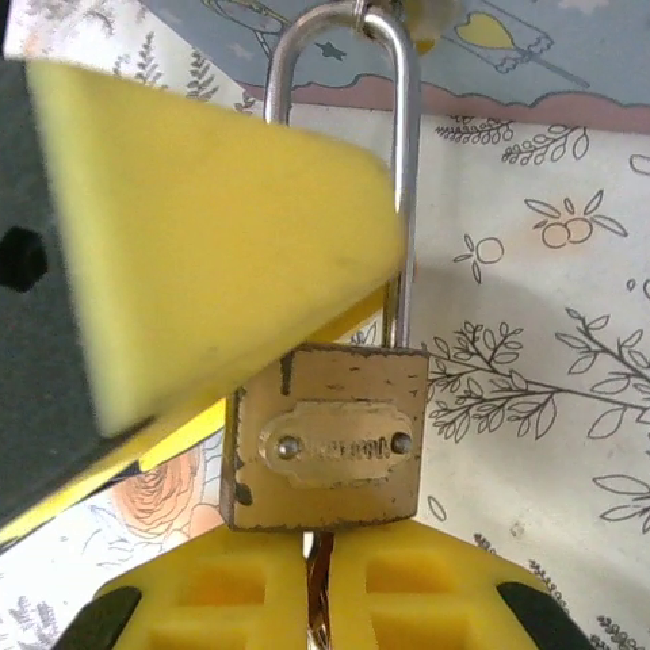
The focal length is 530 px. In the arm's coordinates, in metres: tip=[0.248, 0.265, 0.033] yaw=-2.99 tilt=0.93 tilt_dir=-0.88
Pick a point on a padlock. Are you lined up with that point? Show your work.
Padlock: pixel (327, 427)
Spot straight below the gripper: (318, 526)
Offset right in the image ~ 0.018 m
Offset up in the image ~ 0.013 m
Image right, in the arm's axes = (cos(yaw), sin(yaw)) = (cos(-2.99), sin(-2.99)) = (-0.989, -0.151)
Image up, in the arm's axes = (-sin(yaw), cos(yaw)) = (0.151, -0.989)
Move = offset right * image right + offset up * image up = 0.018 * (-0.989, -0.151) + 0.013 * (0.151, -0.989) = (-0.016, -0.016) m
Goal = tip + move = (0.248, 0.265) + (-0.016, -0.016) = (0.232, 0.249) m
Distance to move = sqrt((-0.016)**2 + (-0.016)**2) = 0.023 m
Lined up (within 0.02 m)? 0.023 >= 0.02, so no
